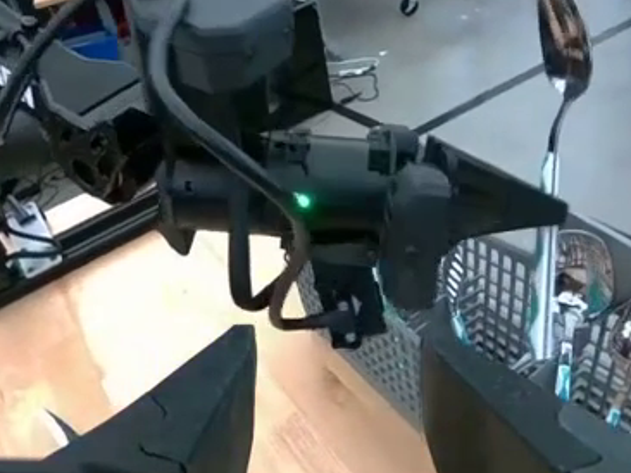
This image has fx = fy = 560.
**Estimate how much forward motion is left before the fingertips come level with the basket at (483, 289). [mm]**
293 millimeters along the approach axis.

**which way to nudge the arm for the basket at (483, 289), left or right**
Confirmed: right.

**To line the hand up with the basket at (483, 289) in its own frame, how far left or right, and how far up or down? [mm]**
Shift 140 millimeters right and 122 millimeters down.

